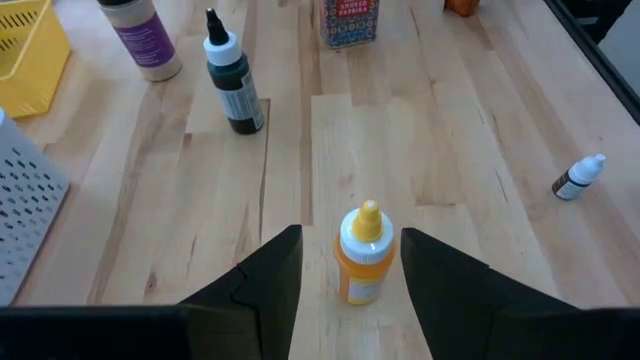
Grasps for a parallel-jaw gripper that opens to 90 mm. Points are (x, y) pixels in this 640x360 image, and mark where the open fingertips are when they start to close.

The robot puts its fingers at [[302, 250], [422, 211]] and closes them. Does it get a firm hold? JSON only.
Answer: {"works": true}

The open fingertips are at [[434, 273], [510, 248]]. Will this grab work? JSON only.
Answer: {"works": false, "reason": "misses"}

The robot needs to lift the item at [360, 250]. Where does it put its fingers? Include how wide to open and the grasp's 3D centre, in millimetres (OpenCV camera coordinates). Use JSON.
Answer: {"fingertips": [[320, 231], [413, 250]], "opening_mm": 49, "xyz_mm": [22, 30, 167]}

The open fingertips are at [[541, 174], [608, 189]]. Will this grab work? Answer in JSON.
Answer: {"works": true}

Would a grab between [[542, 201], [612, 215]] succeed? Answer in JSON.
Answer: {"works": false, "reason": "misses"}

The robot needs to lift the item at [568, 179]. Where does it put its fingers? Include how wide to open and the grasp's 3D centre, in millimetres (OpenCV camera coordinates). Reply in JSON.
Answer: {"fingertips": [[563, 163], [585, 201]], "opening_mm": 37, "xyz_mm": [205, -1, 261]}

